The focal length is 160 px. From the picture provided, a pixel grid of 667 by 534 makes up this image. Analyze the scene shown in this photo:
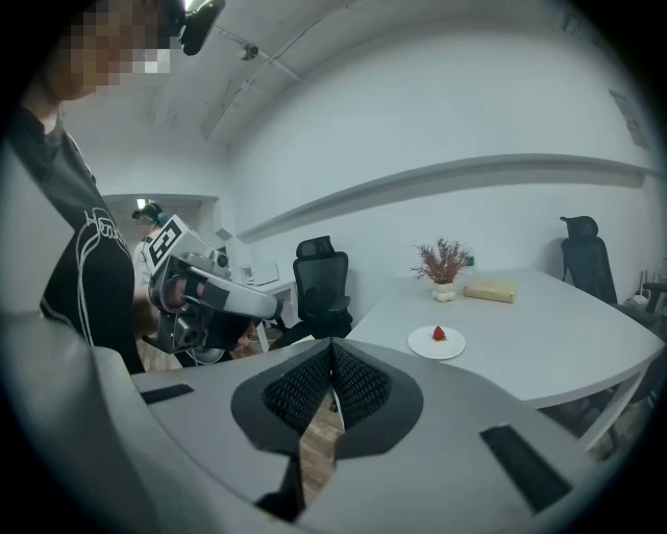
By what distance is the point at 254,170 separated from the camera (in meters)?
1.696

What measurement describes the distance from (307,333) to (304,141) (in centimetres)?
168.2

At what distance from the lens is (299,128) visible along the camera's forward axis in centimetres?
126.1

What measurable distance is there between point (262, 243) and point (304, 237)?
77.8cm

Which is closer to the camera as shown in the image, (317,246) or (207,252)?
(207,252)

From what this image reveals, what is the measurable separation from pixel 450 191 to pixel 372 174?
1.839 feet

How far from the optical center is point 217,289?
13.6cm

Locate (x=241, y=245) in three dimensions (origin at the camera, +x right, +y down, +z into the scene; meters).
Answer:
(-1.409, -0.273, 2.196)

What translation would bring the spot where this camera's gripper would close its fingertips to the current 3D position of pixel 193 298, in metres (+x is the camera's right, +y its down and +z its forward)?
(-0.146, -0.014, 0.030)

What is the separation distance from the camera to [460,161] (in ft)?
2.335

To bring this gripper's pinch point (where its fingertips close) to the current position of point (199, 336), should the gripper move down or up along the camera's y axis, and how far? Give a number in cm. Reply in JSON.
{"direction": "down", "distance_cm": 4.3}

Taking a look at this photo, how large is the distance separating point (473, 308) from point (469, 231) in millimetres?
675

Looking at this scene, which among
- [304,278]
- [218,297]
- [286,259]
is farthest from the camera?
[286,259]

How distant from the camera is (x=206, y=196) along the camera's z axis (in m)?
1.842

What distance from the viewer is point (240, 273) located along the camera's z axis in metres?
1.837

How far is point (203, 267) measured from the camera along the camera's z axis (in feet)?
0.550

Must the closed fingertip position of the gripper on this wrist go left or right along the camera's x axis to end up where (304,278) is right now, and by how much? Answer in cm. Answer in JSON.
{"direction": "left", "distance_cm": 24.6}

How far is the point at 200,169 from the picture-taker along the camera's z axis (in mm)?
1702

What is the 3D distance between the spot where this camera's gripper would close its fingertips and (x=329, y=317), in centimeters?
113.6

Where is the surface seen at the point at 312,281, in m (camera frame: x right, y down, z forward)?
(-0.184, 0.151, 1.331)

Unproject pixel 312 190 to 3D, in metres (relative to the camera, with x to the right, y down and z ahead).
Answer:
(-0.187, -0.638, 1.294)

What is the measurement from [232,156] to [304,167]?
5.594 feet

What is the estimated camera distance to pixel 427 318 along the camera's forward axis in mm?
497

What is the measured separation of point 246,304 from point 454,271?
0.698m

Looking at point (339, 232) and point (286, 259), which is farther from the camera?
point (286, 259)

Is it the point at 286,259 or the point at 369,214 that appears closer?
the point at 369,214

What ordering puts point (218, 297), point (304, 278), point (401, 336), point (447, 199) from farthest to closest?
point (304, 278) → point (447, 199) → point (401, 336) → point (218, 297)
